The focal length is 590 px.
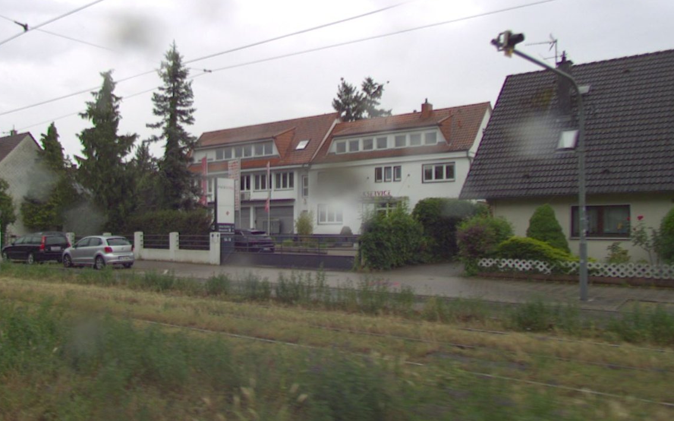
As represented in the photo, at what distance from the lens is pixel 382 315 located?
36.3 feet

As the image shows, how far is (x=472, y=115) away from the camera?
50.5 m

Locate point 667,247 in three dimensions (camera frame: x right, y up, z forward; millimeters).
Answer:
(10214, -1160, 20634)

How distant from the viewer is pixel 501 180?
82.7ft

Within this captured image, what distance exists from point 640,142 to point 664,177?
2.16 meters

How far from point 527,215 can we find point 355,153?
97.6ft

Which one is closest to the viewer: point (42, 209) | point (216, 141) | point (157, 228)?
point (157, 228)

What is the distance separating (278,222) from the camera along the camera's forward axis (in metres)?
56.6

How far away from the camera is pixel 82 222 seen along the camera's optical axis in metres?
33.4

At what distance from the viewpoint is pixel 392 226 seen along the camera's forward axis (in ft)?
78.4

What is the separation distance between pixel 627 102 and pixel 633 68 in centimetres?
225

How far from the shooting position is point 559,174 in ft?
79.3

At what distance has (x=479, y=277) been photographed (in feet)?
66.3

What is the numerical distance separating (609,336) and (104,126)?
30945 millimetres

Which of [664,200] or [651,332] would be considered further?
[664,200]

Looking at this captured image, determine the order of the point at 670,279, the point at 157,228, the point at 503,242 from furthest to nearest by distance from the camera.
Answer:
the point at 157,228
the point at 503,242
the point at 670,279

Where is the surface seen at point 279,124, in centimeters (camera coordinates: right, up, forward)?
(-611, 880, 6204)

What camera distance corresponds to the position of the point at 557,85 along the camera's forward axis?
26.8 metres

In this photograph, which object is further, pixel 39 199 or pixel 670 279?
pixel 39 199

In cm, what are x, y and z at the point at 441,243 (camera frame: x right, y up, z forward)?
(466, -146, 2826)

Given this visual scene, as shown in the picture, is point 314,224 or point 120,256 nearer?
point 120,256

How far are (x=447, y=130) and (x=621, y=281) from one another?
3264 centimetres

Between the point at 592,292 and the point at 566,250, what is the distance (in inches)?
154
